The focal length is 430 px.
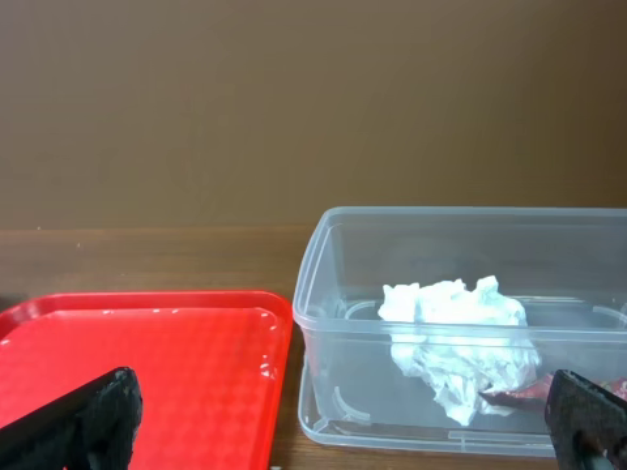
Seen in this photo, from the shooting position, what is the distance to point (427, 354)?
11.27 inches

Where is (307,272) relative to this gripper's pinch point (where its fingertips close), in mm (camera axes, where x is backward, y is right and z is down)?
(-213, -10, -8)

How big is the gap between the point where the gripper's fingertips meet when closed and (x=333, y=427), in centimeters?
23.1

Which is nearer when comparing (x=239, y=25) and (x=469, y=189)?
(x=239, y=25)

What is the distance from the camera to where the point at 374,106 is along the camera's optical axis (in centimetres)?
55.2

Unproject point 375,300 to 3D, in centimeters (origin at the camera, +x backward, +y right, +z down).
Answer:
(-43.5, 6.5, 6.8)

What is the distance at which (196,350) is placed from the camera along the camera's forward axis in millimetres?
393

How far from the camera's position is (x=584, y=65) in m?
0.499

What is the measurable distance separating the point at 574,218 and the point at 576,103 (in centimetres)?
23.2

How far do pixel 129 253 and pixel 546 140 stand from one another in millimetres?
580

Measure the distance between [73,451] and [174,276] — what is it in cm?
46.7

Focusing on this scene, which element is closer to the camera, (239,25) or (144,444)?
(144,444)

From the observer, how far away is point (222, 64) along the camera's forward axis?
21.67 inches

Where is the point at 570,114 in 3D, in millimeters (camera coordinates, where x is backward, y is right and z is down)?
(-526, 336, -158)

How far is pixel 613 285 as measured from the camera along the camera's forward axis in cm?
39.5

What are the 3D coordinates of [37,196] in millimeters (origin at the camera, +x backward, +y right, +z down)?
(-668, -416, -58)

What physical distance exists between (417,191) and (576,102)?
0.233 meters

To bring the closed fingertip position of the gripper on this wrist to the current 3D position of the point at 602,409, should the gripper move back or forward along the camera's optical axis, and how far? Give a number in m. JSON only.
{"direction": "back", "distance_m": 0.023}

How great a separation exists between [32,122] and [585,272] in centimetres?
72.1

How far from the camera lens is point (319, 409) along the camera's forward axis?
0.308 meters

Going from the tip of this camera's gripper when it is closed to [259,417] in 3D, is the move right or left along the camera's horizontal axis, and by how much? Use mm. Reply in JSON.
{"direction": "left", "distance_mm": 46}

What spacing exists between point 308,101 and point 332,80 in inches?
1.61

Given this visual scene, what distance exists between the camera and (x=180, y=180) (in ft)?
2.069

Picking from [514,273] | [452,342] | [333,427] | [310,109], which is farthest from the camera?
[310,109]

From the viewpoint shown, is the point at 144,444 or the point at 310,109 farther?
the point at 310,109

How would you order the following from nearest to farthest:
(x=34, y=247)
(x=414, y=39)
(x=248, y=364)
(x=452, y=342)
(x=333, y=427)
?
(x=452, y=342)
(x=333, y=427)
(x=248, y=364)
(x=414, y=39)
(x=34, y=247)

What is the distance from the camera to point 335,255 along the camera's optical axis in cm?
41.7
